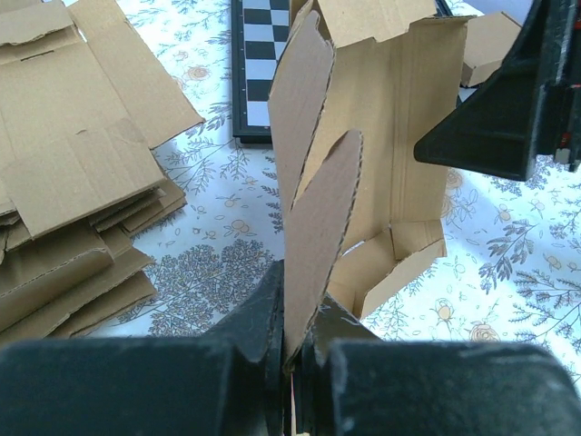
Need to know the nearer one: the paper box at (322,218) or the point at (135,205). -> the paper box at (322,218)
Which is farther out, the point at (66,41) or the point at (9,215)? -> the point at (66,41)
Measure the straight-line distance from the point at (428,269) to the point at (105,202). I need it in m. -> 0.266 m
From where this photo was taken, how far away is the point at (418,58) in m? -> 0.248 m
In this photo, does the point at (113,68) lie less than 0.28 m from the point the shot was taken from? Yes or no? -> no
